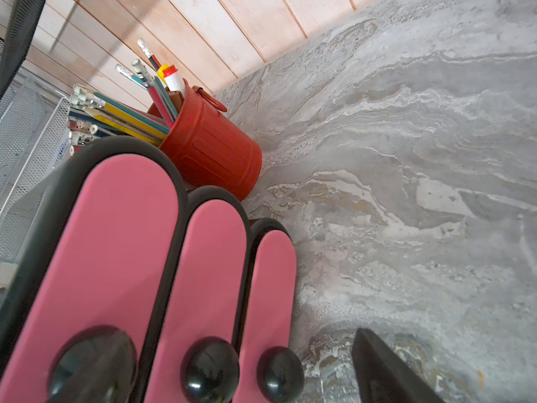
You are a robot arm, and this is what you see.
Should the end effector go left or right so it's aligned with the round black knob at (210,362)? Left
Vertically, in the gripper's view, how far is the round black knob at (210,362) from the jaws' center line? Down: 1.4 in
